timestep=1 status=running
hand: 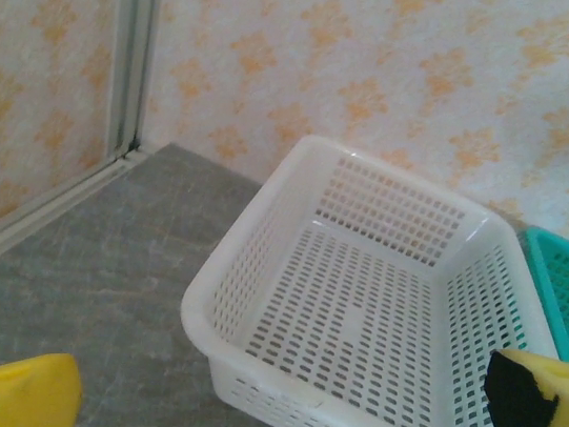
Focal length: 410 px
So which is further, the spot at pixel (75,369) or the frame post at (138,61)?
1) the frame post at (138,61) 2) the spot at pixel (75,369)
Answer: 1) the frame post at (138,61)
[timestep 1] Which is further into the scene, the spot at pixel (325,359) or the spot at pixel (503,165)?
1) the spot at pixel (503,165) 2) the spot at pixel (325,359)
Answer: 1) the spot at pixel (503,165)
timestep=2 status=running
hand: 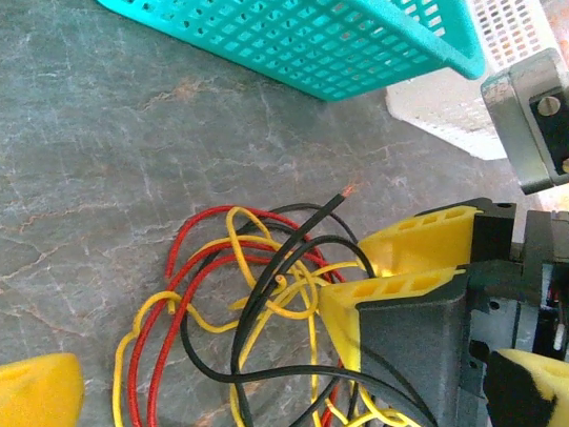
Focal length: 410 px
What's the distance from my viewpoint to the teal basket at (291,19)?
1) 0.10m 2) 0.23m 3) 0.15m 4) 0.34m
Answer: 2) 0.23m
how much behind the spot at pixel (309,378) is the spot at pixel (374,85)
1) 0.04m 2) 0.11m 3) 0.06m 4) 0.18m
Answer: 3) 0.06m
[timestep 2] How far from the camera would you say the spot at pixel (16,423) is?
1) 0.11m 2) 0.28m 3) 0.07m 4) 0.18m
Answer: 3) 0.07m
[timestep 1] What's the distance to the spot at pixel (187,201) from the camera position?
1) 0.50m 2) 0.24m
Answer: 1) 0.50m
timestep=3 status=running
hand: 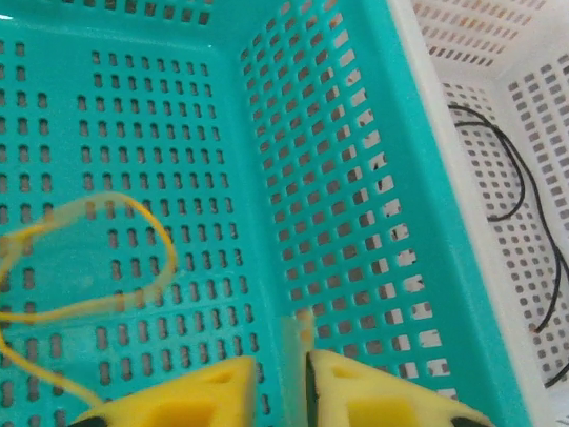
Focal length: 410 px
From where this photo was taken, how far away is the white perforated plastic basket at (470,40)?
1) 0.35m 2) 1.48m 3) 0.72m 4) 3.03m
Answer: 1) 0.35m
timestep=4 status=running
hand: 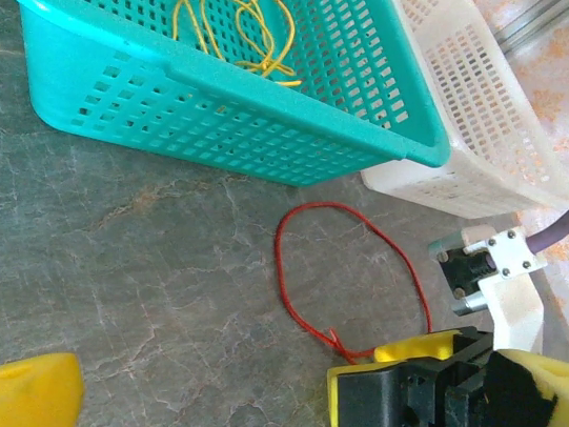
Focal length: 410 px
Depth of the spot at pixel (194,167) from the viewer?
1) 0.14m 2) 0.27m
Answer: 2) 0.27m
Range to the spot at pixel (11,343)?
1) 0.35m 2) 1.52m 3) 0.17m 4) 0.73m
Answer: 3) 0.17m
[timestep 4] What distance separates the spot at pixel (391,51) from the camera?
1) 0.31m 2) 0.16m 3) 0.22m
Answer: 1) 0.31m
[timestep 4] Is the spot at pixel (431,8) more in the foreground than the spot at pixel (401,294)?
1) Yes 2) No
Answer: 2) No
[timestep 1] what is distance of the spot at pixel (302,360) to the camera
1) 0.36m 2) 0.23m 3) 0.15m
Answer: 1) 0.36m
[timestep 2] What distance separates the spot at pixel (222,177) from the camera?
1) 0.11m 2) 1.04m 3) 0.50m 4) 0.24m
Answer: 4) 0.24m
